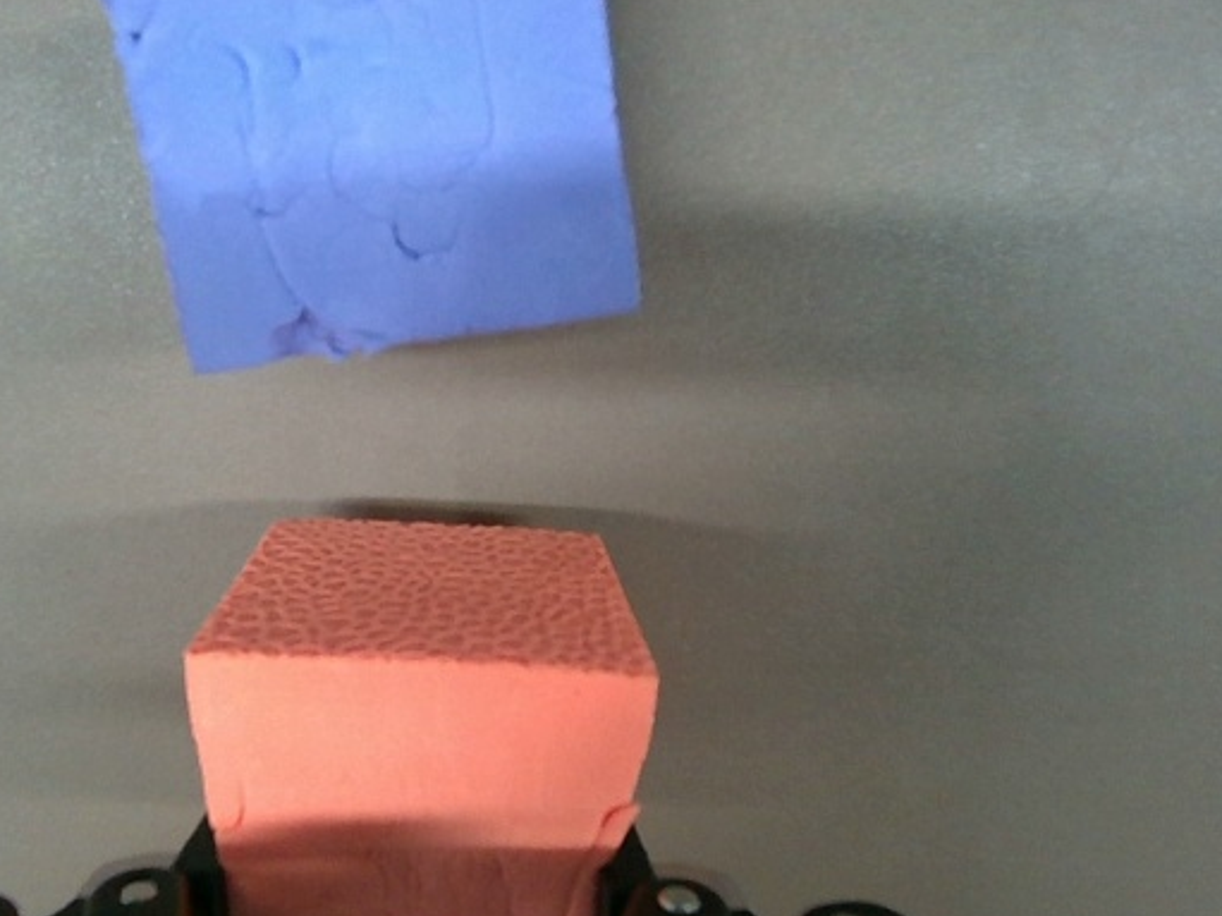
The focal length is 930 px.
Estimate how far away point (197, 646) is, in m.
0.112
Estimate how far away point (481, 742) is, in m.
0.114
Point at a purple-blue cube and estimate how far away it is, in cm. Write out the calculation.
Pixel: (369, 130)
Edges: (139, 145), (614, 88)
Span in the image = sqrt((614 - 139)^2 + (145 - 88)^2) = 478 px
True span: about 6.0 cm
Distance = focal length * true span / span in the image = 930 * 6.0 / 478 = 11.7 cm
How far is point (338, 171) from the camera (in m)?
0.118
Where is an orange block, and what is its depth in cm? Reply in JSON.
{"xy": [417, 716], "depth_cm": 11.3}
